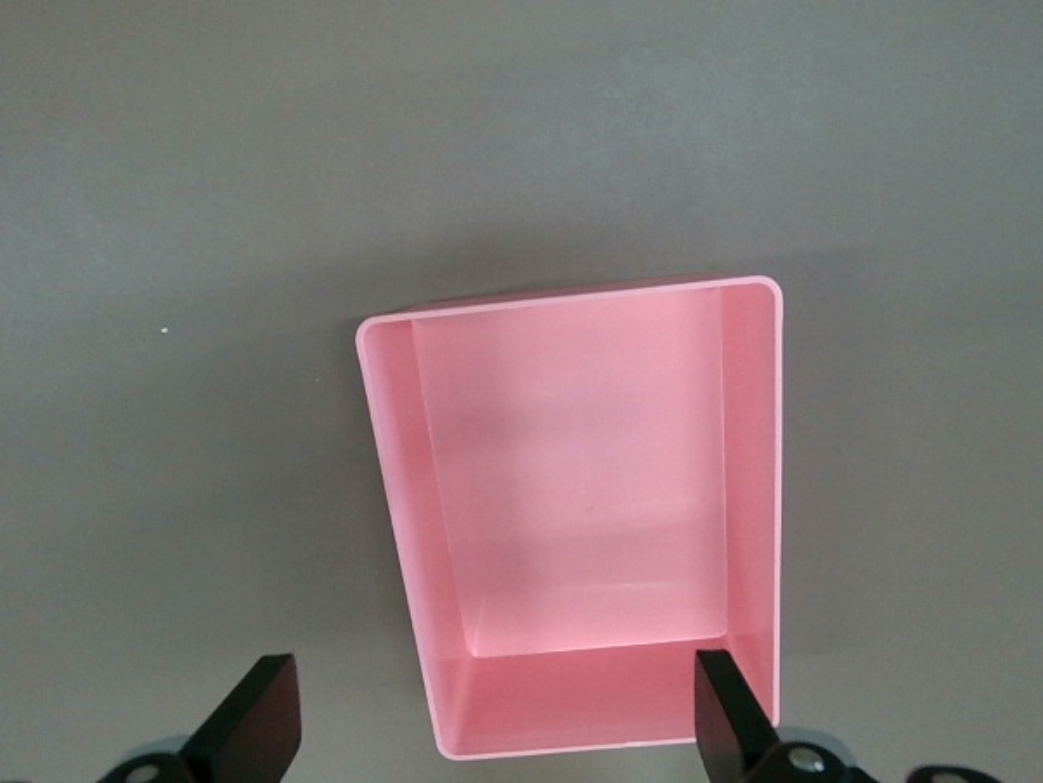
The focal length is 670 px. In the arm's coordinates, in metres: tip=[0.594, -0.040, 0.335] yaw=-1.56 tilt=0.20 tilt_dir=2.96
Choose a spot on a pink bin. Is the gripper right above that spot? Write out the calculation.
Pink bin: pixel (588, 503)
Going straight down, the gripper lands at: (538, 359)
Error right in the picture ≈ 0.038 m
Error up in the picture ≈ -0.114 m
Picture right, in the arm's axes = (cos(yaw), sin(yaw)) = (cos(-1.56), sin(-1.56)) = (0.011, -1.000)
Picture up, in the arm's axes = (-sin(yaw), cos(yaw)) = (1.000, 0.011)
Move = error right × picture right + error up × picture up = 0.038 × (0.011, -1.000) + (-0.114) × (1.000, 0.011) = (-0.114, -0.039) m
Goal = tip + move = (0.594, -0.040) + (-0.114, -0.039) = (0.480, -0.079) m
Distance to move = √((-0.114)² + (-0.039)²) = 0.120 m
Lined up (within 0.02 m)? 0.120 ≥ 0.02, so no
